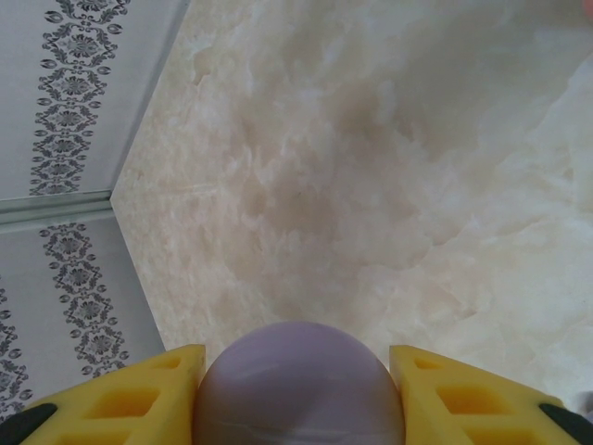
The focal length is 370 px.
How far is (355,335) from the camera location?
27.8cm

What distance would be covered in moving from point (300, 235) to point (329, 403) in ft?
0.753

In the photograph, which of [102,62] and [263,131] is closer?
[263,131]

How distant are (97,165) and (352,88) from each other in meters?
0.500

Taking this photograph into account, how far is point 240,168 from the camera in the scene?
343 millimetres

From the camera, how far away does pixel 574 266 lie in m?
0.171

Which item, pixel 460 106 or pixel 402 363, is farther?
pixel 460 106

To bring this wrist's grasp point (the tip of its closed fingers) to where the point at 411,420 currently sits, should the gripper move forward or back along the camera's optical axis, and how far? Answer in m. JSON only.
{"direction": "back", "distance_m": 0.019}

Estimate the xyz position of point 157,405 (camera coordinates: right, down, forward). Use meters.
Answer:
(-0.025, 0.032, 0.064)

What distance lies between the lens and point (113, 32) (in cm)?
39.1

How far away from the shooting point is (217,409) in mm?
76

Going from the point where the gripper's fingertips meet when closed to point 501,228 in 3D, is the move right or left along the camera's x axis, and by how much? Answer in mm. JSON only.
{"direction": "right", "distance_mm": 107}

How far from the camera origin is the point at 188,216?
0.434 metres

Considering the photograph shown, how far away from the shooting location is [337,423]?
0.239 ft

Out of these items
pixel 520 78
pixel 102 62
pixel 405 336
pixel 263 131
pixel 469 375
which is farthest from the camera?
pixel 102 62

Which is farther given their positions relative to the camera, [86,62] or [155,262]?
[155,262]

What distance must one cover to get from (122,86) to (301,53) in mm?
305

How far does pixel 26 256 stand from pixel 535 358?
68.0 cm

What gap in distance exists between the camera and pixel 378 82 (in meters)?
0.226

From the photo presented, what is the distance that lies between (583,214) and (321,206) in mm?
160

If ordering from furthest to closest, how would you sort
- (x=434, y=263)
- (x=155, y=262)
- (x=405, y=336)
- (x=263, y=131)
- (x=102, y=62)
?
1. (x=155, y=262)
2. (x=102, y=62)
3. (x=263, y=131)
4. (x=405, y=336)
5. (x=434, y=263)

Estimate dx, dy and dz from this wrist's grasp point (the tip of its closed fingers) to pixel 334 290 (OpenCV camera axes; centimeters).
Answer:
(2.9, 1.5, 19.2)

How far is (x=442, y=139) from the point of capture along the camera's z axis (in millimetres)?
205

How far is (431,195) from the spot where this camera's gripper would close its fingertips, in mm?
155

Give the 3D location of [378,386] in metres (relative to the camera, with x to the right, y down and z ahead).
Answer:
(0.018, 0.035, 0.078)

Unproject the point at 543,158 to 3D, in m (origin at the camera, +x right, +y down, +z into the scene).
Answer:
(0.118, -0.033, 0.172)
